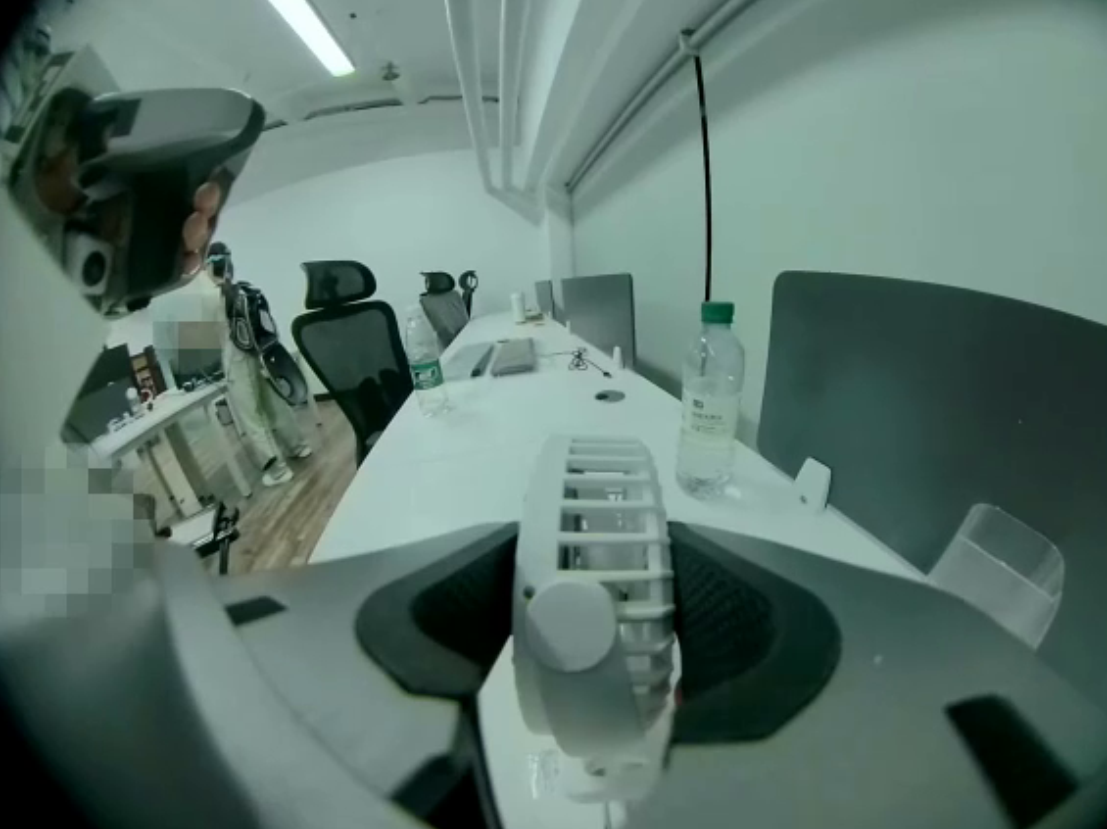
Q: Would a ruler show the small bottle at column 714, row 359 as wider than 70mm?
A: No.
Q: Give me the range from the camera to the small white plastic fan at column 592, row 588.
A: 68mm.
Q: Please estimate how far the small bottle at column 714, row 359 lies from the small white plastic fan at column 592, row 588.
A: 248mm.
